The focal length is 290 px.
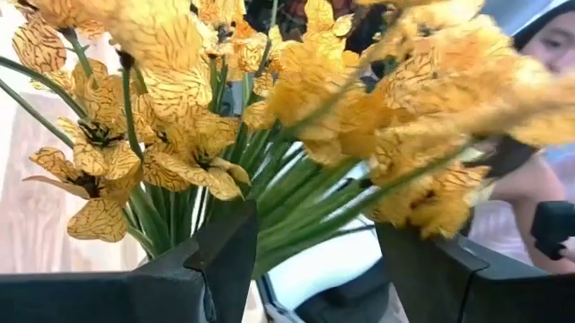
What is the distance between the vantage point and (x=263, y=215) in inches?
4.40

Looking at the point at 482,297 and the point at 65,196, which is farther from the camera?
the point at 65,196

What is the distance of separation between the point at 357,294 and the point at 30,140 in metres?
0.462

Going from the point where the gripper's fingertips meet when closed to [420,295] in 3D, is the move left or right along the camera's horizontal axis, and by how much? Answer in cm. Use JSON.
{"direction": "right", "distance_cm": 2.4}

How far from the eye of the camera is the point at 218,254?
6.6cm

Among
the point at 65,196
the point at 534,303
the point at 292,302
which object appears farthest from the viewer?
the point at 292,302

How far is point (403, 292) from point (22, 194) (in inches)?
13.57

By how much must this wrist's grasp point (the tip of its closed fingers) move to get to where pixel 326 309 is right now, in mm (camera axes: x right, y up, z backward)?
(39, -178, -283)

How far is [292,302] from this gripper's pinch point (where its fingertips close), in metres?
0.295

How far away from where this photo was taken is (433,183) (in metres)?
0.078

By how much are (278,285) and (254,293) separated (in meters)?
0.033

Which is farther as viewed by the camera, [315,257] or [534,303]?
[315,257]

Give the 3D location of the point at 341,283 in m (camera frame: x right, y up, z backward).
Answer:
(0.078, -0.179, -0.436)

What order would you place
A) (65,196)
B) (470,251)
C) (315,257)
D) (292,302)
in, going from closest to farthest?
(470,251), (65,196), (292,302), (315,257)

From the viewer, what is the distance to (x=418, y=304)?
3.07 inches

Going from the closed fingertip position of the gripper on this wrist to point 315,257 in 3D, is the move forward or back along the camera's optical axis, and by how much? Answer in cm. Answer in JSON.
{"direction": "forward", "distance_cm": 32.6}

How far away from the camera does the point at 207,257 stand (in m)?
0.064

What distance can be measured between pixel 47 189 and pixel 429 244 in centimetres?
35.4

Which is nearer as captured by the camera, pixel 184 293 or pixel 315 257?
pixel 184 293

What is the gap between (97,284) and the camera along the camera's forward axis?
0.035 m

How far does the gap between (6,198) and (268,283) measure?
0.912 ft

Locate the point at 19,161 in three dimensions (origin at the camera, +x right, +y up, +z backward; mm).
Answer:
(-272, 2, -289)

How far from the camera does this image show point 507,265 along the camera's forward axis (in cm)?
6.0

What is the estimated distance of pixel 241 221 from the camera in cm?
8.5

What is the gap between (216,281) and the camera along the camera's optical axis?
65mm

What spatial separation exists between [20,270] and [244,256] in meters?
0.268

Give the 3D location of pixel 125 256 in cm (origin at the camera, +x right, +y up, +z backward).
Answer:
(-16.7, -9.3, -29.3)
